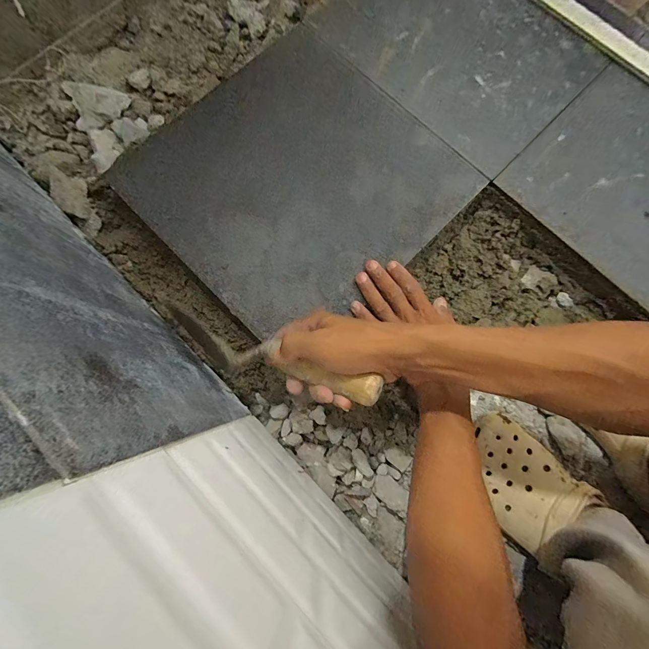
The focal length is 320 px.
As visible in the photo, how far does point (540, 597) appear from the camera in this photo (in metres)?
0.413

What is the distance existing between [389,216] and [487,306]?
19.6 centimetres

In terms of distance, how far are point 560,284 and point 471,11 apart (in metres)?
0.470

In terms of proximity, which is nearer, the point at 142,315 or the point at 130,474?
the point at 130,474

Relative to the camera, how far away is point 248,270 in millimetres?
437

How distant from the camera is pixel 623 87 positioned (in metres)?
0.507

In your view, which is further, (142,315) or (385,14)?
(385,14)

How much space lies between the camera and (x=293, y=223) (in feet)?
1.495

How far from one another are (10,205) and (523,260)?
0.646 metres

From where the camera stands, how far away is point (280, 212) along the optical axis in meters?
0.458

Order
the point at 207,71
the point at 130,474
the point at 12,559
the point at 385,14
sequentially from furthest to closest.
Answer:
1. the point at 207,71
2. the point at 385,14
3. the point at 130,474
4. the point at 12,559

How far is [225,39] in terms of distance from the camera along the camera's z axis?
596 mm

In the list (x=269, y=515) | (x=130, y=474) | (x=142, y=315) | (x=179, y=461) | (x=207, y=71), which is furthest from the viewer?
(x=207, y=71)

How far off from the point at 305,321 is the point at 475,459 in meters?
0.207

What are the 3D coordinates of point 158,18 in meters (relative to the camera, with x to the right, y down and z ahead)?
(-0.307, -0.568, 0.601)

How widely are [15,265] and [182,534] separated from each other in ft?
0.706

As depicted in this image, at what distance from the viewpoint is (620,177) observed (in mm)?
476

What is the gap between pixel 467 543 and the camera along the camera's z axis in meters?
0.238

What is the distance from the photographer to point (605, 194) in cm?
47.3

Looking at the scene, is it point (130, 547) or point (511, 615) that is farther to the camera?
point (511, 615)

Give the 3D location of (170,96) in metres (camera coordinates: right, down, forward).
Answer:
(-0.272, -0.402, 0.571)

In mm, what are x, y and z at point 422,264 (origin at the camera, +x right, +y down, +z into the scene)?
(146, -89, 485)

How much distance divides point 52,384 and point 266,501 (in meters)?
0.169
